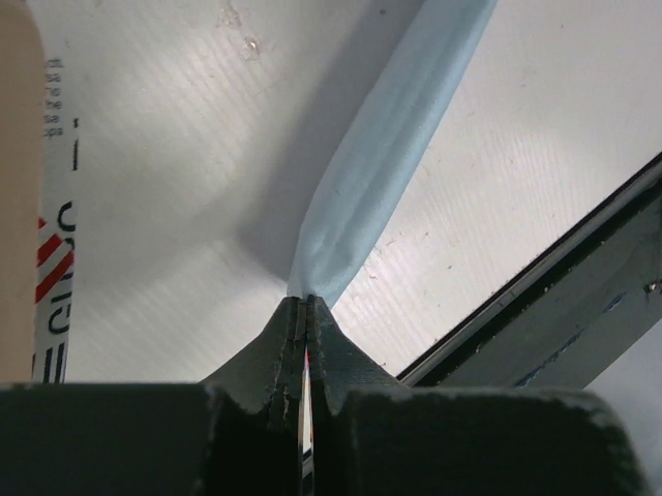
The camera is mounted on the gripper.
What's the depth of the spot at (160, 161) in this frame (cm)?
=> Roughly 16 cm
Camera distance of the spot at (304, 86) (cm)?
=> Roughly 18 cm
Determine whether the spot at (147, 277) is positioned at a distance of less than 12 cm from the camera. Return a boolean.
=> False
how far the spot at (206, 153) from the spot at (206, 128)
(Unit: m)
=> Roughly 0.01 m
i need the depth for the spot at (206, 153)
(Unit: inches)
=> Roughly 7 in
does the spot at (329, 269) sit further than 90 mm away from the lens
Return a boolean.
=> True
